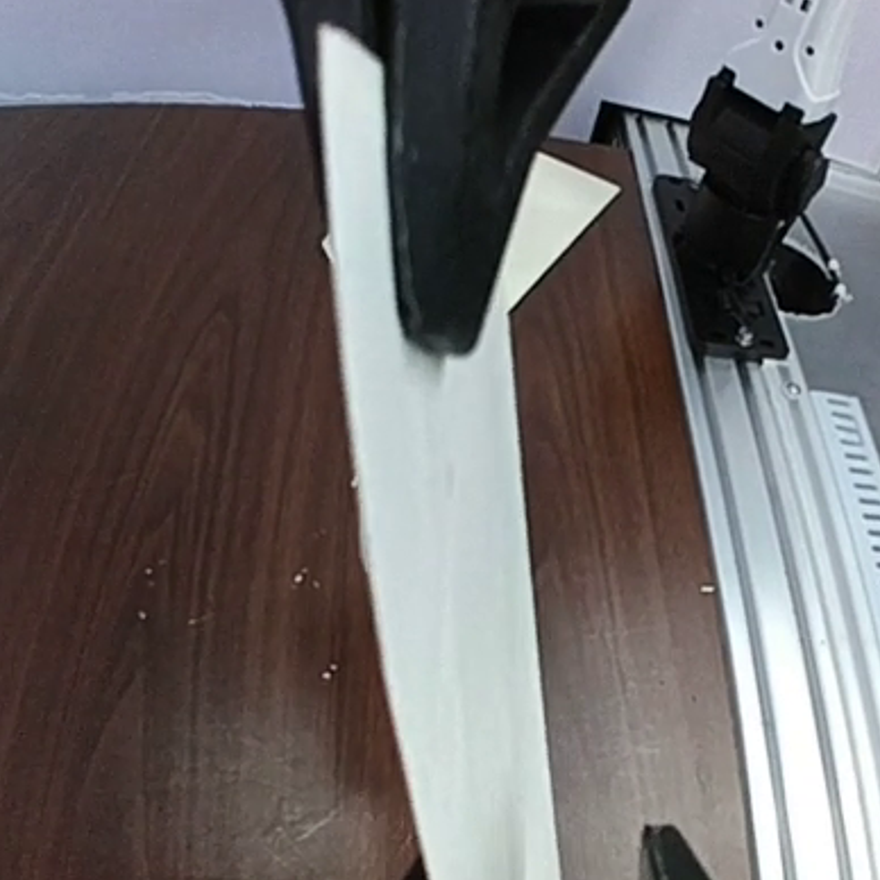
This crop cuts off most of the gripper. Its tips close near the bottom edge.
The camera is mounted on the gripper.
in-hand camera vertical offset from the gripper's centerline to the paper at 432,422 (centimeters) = 6 up
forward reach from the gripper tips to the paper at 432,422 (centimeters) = 1
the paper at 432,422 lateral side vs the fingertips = left
